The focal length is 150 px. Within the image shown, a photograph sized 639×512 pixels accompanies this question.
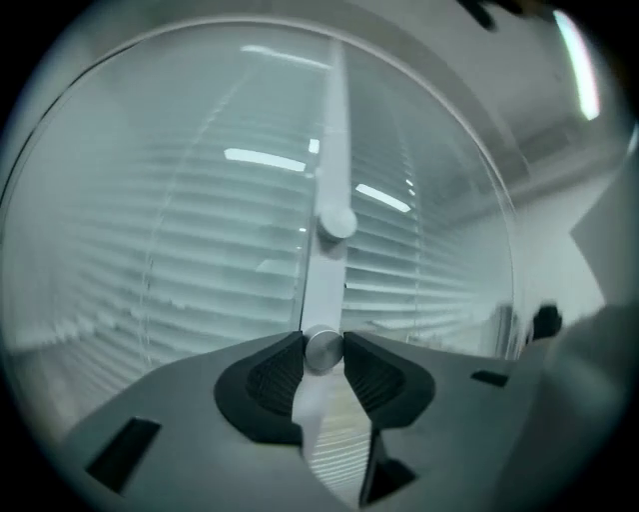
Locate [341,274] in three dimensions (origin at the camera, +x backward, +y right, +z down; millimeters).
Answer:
(-127, 18, 16)

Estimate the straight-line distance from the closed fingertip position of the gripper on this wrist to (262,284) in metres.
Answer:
0.069

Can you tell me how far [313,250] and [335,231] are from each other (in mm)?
25

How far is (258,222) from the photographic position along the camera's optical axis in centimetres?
13.6

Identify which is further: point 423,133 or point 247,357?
point 423,133

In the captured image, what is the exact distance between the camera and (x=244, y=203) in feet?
0.437

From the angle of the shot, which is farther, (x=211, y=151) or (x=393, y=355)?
(x=211, y=151)

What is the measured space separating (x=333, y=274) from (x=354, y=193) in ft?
0.408

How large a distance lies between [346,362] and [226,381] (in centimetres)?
9.0

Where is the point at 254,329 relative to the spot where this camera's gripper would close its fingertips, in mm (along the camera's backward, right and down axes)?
(-10, -67, 12)

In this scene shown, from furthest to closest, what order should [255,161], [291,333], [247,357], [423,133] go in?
[423,133] > [255,161] > [291,333] > [247,357]

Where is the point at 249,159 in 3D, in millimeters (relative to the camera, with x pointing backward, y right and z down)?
(-144, -81, -110)

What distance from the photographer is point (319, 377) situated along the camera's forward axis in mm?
110

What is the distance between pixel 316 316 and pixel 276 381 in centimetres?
5.7

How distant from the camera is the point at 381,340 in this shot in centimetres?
8.7

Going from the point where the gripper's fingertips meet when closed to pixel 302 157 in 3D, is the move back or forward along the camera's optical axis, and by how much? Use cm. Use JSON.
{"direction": "forward", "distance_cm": 5.4}

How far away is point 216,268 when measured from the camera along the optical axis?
116 mm

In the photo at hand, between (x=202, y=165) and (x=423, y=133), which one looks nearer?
(x=202, y=165)

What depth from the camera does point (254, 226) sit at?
0.439 ft

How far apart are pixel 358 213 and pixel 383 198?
57mm

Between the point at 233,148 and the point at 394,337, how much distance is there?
0.319 meters

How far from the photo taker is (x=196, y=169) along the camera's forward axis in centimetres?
12.3

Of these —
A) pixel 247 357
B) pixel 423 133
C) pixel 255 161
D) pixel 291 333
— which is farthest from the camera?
pixel 423 133

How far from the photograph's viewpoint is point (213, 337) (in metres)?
0.107

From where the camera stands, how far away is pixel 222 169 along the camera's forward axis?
13.3 centimetres

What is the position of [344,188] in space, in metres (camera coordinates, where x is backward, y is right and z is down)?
(-0.139, 0.024, -0.066)

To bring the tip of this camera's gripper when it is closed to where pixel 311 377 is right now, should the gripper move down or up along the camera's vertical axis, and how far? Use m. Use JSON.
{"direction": "down", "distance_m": 0.051}
